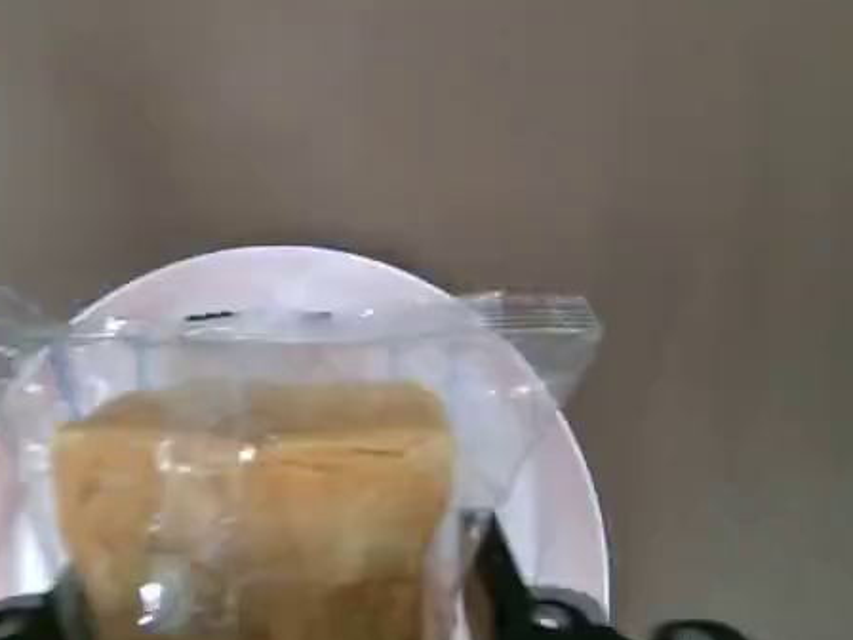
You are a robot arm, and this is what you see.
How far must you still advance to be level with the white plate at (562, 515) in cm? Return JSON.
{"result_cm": 5.2}
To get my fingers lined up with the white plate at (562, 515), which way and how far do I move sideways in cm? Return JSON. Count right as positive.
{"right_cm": 7.0}
